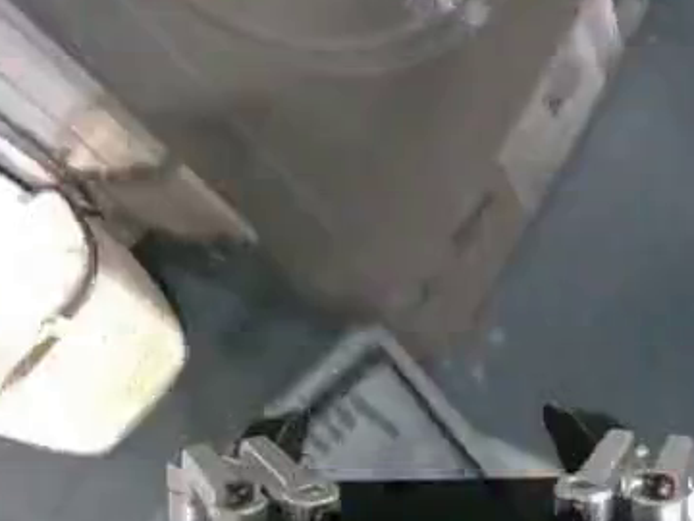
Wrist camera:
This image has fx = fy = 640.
Work out how far the point at (598,269) is from the camera's viewpoint. Use millimetres. Answer: 586
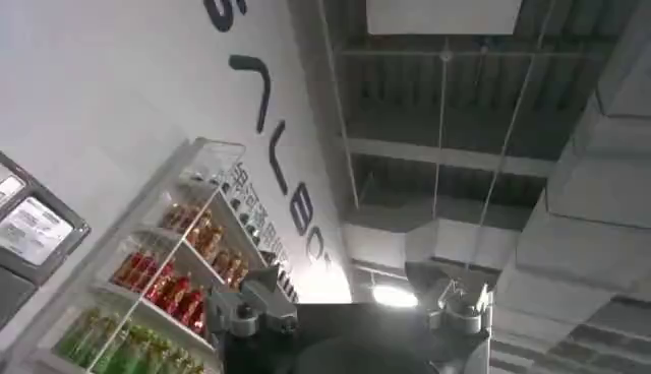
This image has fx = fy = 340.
Work out how far the point at (429,153) is from the camera's viewpoint. Use millimetres. Answer: 3967
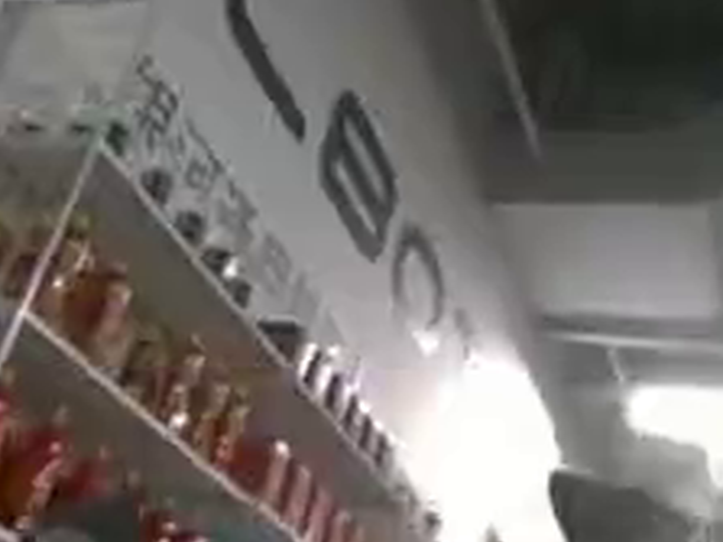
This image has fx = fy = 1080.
Work out how far the point at (458,105) is from the camera's viewpoint. Use millimetres. Answer: 4678
